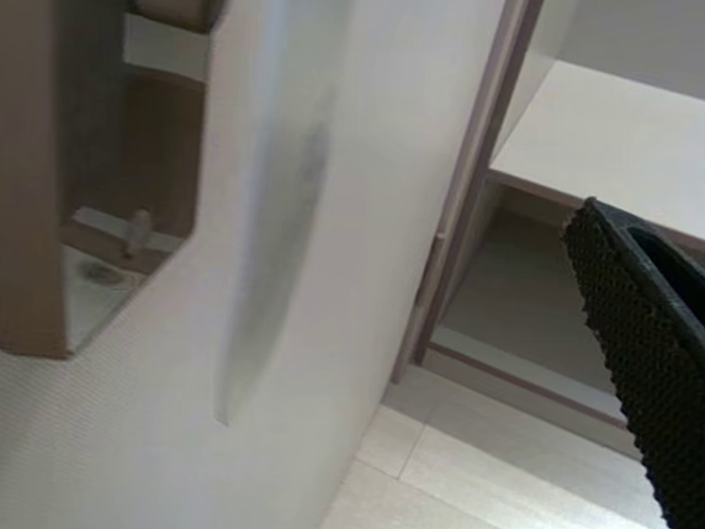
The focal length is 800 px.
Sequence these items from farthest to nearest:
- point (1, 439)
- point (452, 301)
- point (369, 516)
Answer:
point (452, 301) → point (369, 516) → point (1, 439)

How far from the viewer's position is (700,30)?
149.1cm

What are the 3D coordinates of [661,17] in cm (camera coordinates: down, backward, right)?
(-42.7, -150.0, 52.2)

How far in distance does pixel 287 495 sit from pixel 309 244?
13.80 inches

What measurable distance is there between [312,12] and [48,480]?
0.230m

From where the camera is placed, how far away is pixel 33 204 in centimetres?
16.5

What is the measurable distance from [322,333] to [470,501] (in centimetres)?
67.4

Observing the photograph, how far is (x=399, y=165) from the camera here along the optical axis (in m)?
0.728

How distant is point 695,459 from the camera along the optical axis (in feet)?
0.330

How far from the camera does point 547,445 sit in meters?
1.355

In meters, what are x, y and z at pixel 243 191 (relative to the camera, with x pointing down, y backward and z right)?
(-0.032, -0.353, -0.049)

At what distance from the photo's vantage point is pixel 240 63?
11.82 inches

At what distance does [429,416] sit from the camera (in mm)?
1324

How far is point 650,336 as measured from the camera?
0.367ft

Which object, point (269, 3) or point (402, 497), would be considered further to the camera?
point (402, 497)

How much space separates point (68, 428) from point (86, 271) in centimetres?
9.8

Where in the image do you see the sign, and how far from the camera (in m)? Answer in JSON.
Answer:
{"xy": [284, 147], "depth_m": 0.393}

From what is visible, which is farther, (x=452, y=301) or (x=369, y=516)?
(x=452, y=301)
